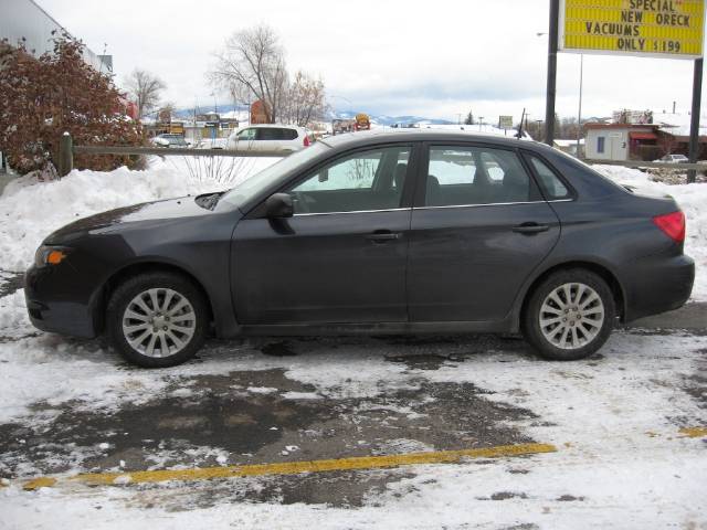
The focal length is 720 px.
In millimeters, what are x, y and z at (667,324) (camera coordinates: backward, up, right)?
(-6336, -518, 2754)

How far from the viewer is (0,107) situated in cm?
1188

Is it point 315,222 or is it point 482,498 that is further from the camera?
point 315,222

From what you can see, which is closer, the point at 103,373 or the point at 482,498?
the point at 482,498

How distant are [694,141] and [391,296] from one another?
41.8 feet

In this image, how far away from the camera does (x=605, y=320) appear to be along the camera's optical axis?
17.0 feet

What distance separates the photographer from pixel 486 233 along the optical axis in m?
5.04

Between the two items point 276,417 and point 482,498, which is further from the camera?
point 276,417

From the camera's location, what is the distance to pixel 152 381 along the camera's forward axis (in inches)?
187

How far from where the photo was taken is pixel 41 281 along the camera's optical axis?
16.4 ft

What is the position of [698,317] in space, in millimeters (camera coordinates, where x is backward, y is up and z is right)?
(-6535, -474, 3120)

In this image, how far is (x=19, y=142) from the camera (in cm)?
1186

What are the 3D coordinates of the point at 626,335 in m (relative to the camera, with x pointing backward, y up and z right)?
(-5.99, -0.58, 2.26)

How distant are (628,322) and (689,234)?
428 cm

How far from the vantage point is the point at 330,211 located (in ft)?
16.5

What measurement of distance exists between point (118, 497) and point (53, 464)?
1.78 ft

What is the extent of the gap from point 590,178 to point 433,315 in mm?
1557

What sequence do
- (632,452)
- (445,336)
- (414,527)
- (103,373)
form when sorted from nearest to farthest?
(414,527) < (632,452) < (103,373) < (445,336)

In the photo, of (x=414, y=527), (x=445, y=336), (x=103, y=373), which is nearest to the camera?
(x=414, y=527)

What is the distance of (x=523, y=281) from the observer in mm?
5105

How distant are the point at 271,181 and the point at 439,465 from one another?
8.06 feet

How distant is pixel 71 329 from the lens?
4949 mm

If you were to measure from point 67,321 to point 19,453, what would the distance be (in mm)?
1399
